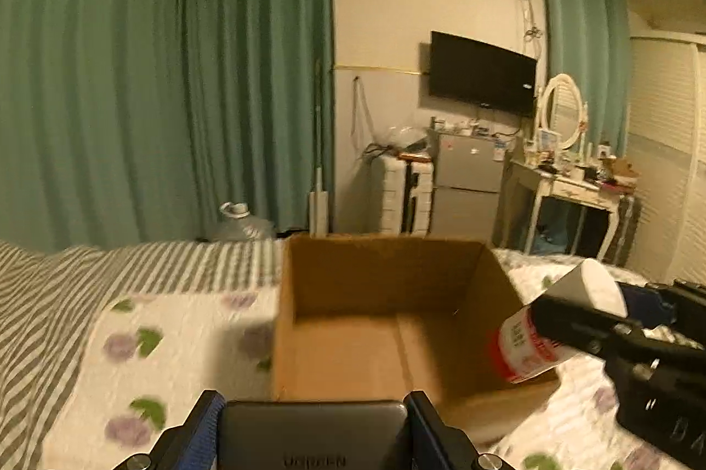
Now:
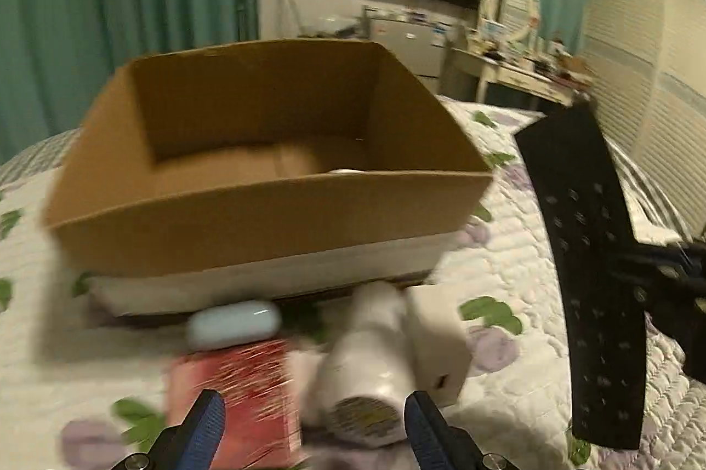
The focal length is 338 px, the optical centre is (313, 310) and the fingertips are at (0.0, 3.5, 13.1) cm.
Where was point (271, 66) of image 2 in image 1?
[399, 257]
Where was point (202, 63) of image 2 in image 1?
[349, 249]
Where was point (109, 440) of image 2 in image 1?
out of view
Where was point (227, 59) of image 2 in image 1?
[369, 249]
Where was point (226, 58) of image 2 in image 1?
[367, 248]
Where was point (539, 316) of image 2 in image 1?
[577, 462]
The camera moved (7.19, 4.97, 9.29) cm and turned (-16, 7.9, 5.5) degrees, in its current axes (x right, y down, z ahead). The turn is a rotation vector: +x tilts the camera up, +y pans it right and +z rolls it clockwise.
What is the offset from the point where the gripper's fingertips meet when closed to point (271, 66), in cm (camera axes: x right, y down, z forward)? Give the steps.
Same point in image 1: (399, 257)
Lens distortion: too large to triangulate
Depth ≈ 22.6 cm
Right of the camera ≈ -3.5 cm
Down from the camera ≈ -20.3 cm
From the fingertips = (right, down, depth) - fingertips = (-3.5, -20.3, 22.6) - (0.0, 3.5, 13.1) = (-3.5, -23.8, 9.5) cm
Between the fingers? no
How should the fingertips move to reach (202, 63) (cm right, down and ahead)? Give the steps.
Same point in image 1: (349, 249)
Lens distortion: too large to triangulate
Depth ≈ 20.7 cm
Right of the camera ≈ -8.9 cm
Down from the camera ≈ -19.8 cm
From the fingertips = (right, down, depth) - fingertips = (-8.9, -19.8, 20.7) - (0.0, 3.5, 13.1) = (-8.9, -23.3, 7.6) cm
Between the fingers? no
